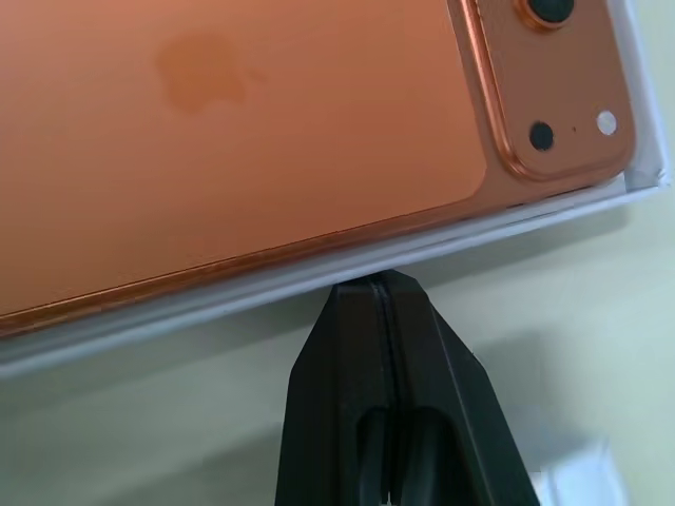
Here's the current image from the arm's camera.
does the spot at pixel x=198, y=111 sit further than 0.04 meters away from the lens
yes
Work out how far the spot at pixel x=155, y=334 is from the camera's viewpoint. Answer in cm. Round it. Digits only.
7
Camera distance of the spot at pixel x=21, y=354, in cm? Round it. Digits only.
7
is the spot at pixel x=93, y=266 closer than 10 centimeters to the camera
yes
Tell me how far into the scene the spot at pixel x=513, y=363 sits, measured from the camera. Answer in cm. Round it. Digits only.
11
